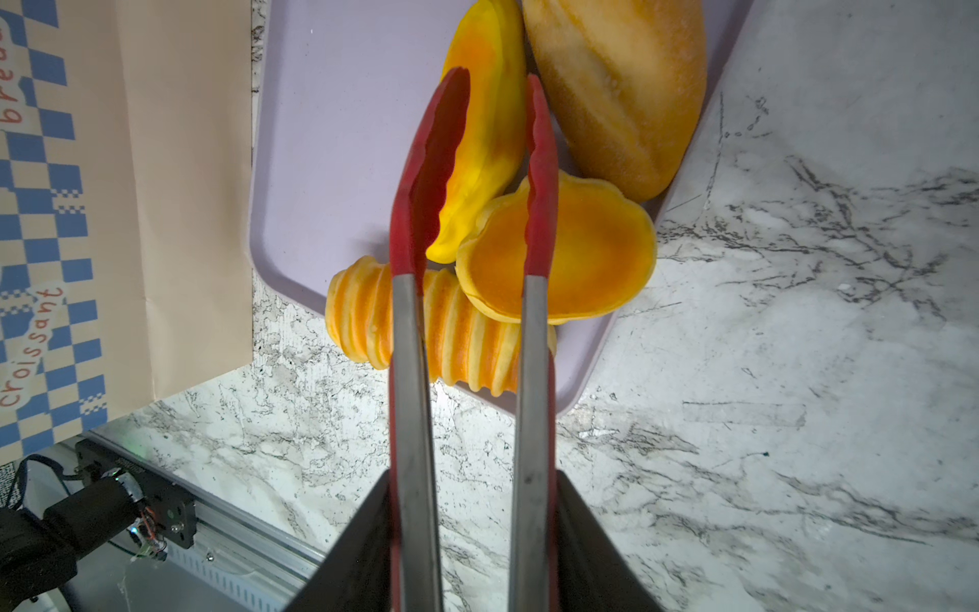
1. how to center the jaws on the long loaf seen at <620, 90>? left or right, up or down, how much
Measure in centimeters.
That's 6.3cm to the right and 9.5cm up.
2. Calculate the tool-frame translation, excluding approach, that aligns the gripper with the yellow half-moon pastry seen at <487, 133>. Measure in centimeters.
The gripper should go 0.8cm to the right and 7.8cm up.
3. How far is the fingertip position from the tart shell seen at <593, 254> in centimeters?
My estimate: 10.6cm.
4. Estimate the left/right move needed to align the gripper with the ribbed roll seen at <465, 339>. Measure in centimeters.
Approximately 0.3cm to the left.
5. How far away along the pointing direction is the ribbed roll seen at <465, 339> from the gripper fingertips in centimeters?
9.7cm from the fingertips.
